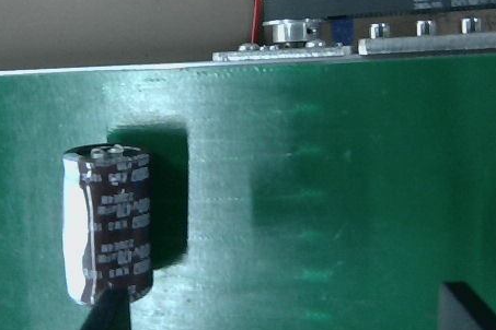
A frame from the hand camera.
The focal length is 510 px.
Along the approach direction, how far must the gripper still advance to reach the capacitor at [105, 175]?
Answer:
approx. 0.02 m
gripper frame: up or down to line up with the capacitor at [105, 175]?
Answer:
up
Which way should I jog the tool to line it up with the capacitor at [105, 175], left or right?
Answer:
left
